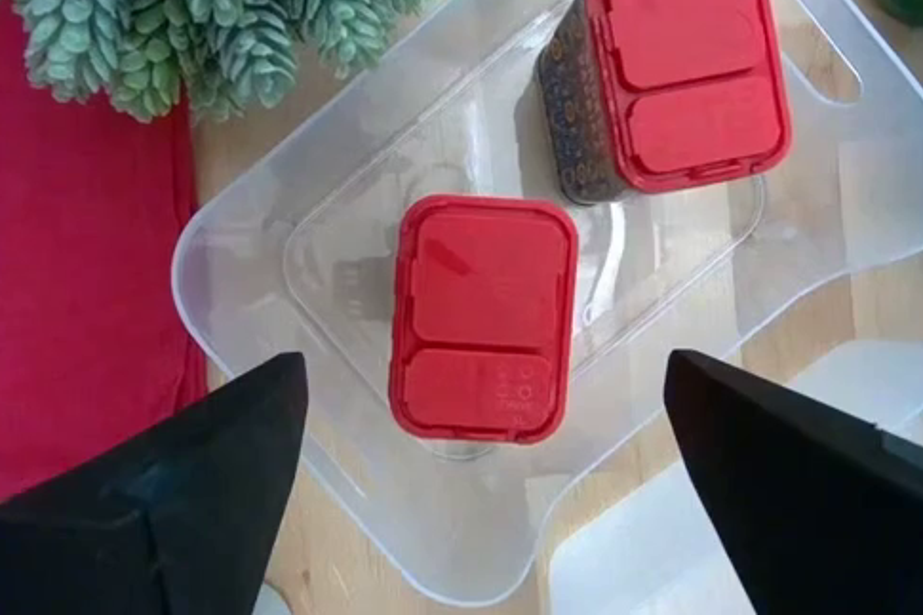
The red paprika tin at column 484, row 275 within 3 cm of the fingers' ends?
No.
